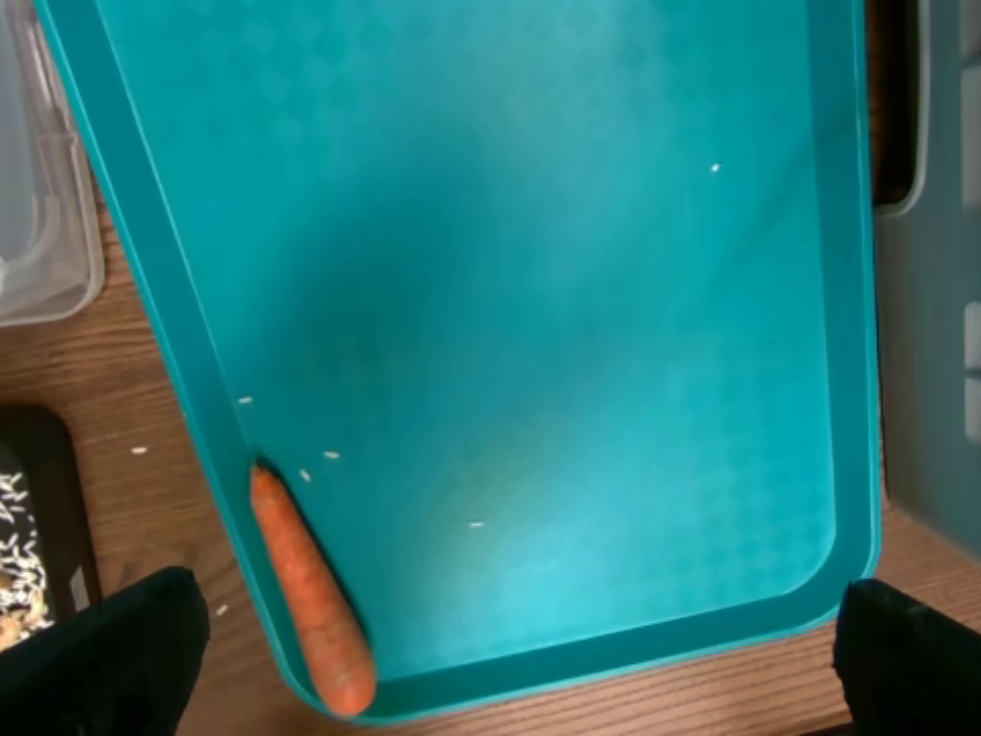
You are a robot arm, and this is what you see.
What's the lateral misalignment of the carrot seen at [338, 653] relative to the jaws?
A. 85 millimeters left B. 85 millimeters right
A. 85 millimeters left
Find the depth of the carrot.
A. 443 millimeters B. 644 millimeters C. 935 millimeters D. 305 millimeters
D. 305 millimeters
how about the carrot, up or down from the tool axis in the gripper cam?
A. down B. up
A. down
